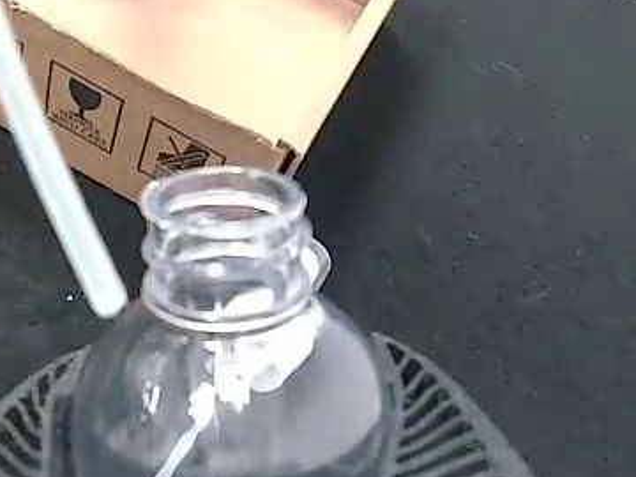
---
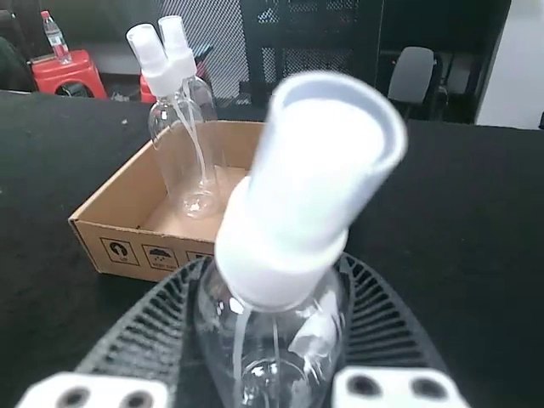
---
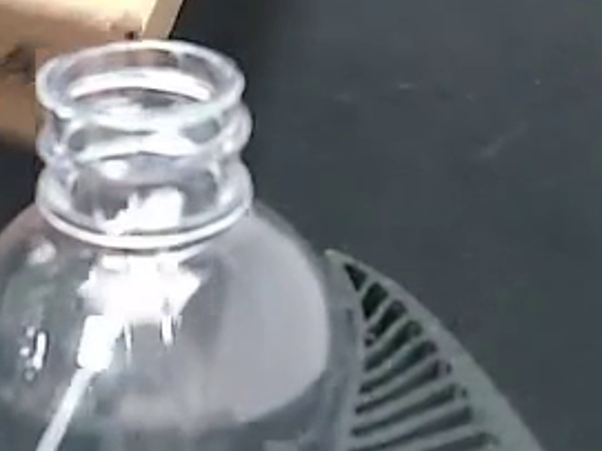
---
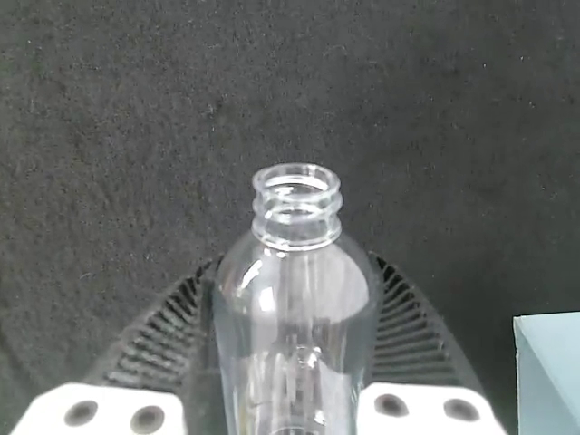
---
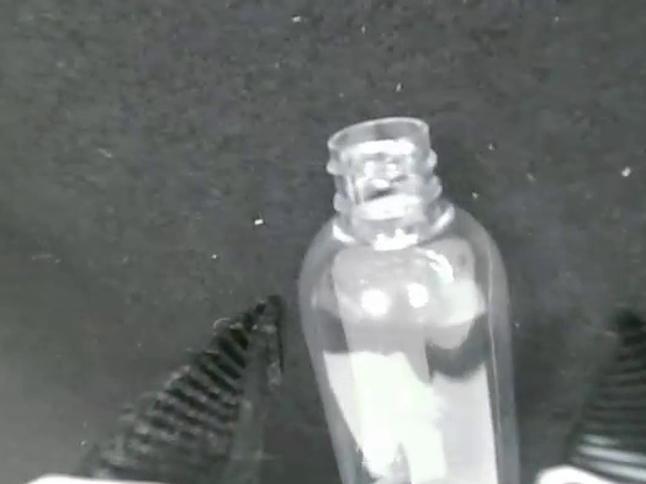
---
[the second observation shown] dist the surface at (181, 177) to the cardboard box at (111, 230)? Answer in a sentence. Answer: My estimate is 7.5cm.
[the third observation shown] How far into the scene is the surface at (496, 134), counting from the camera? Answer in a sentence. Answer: That's 27.0cm.
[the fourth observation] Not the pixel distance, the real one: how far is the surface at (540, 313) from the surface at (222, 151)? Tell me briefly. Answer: Roughly 19.2cm.
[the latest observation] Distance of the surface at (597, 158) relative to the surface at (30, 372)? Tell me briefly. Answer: 15.7cm or so.
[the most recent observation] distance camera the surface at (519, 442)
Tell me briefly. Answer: Roughly 15.2cm from the viewpoint.
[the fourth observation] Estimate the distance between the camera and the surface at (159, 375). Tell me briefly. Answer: Maybe 8.8cm.
